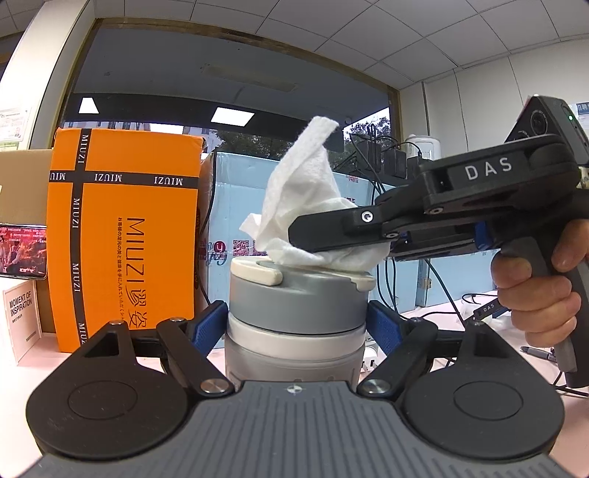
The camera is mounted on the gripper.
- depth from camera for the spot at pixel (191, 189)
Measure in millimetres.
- It's 321 millimetres away.
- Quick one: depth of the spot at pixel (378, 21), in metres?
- 1.645 metres or so.
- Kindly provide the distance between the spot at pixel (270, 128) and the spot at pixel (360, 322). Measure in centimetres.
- I get 401.4 centimetres.
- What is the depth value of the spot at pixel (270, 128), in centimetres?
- 375.1 centimetres or so.
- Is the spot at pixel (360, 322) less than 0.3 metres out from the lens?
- yes
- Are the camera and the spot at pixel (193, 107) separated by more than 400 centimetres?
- no
